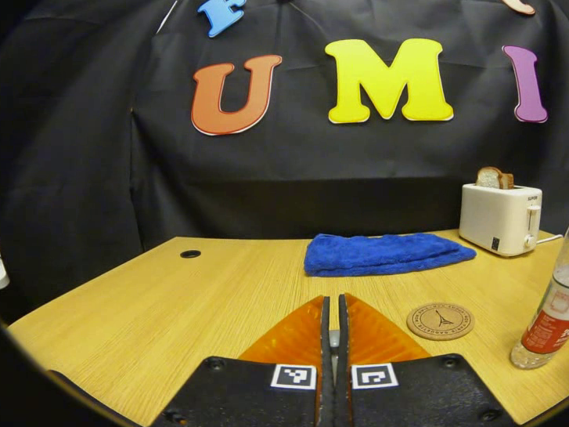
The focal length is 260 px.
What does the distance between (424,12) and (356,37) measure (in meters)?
0.26

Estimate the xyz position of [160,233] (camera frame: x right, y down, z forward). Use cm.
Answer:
(-42.4, 8.4, 77.8)

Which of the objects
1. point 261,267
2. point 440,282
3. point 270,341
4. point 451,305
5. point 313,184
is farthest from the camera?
point 313,184

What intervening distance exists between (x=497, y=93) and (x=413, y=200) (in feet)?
1.38

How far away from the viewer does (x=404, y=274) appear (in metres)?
0.38

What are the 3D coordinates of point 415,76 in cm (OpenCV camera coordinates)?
(31.5, -39.6, 47.9)

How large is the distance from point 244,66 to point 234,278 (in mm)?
659

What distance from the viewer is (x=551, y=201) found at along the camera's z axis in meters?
0.42

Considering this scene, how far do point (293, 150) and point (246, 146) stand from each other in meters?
0.13

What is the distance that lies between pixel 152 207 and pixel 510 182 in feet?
3.30

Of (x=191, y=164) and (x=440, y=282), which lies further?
(x=191, y=164)

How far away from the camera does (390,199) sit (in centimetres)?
56.1

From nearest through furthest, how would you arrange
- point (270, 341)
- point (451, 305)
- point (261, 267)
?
1. point (270, 341)
2. point (451, 305)
3. point (261, 267)

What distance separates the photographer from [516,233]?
0.31 m

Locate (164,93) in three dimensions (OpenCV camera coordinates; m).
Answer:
(-0.437, -0.439, 0.698)

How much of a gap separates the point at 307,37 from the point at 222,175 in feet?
1.71

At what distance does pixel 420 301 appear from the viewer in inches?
11.56

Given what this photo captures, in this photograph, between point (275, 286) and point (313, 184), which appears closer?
point (275, 286)

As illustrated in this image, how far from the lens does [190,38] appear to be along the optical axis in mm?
675

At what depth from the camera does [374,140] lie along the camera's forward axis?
54.6cm

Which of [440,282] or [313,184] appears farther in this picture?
[313,184]

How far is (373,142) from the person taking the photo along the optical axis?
54.7 cm

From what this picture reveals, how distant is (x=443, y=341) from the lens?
7.92 inches
